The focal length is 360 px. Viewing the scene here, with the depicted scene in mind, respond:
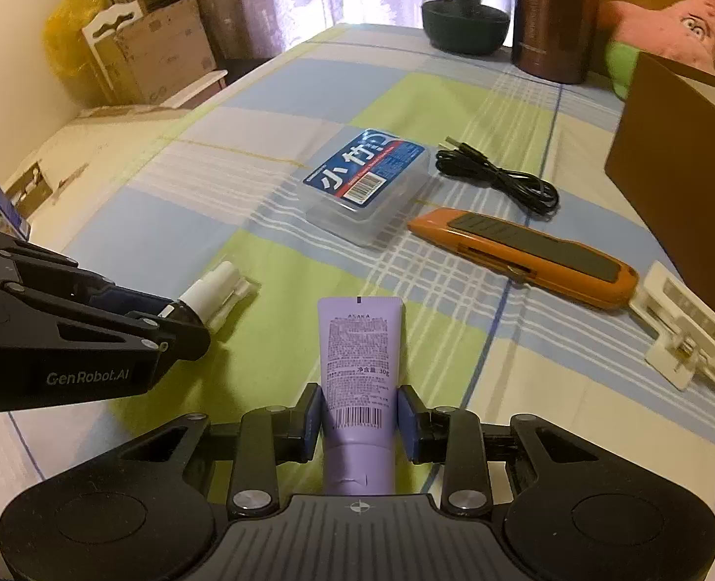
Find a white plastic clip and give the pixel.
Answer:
[685, 325]

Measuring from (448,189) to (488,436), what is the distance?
0.201m

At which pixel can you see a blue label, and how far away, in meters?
(368, 181), 0.215 meters

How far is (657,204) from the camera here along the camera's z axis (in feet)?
0.654

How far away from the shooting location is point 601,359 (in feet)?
0.545

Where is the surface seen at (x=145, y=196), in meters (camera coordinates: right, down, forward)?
(-0.189, -0.086, 0.284)

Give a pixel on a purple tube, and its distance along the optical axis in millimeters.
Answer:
(358,352), 146 millimeters

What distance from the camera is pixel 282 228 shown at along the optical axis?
0.239 meters

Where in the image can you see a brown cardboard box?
(685,171)

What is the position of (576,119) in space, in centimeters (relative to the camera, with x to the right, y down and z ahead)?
(22.9, -18.2, 30.7)

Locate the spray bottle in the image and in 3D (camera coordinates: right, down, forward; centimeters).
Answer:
[207, 295], at (-7.9, 0.2, 18.4)

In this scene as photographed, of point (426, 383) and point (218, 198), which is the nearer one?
point (426, 383)

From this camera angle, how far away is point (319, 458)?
0.480ft

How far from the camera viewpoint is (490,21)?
357mm

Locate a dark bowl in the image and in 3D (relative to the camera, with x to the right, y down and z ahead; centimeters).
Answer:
[465, 27], at (13.7, -33.9, 37.1)

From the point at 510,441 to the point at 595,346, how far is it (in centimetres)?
13.0

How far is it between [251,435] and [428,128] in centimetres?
29.5

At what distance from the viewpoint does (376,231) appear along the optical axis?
0.729 feet

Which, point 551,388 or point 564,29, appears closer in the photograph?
point 551,388

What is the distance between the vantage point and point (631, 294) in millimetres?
171

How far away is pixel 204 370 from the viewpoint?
184 millimetres

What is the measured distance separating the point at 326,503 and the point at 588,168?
31.8 centimetres

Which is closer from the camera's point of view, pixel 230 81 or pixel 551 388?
pixel 551 388
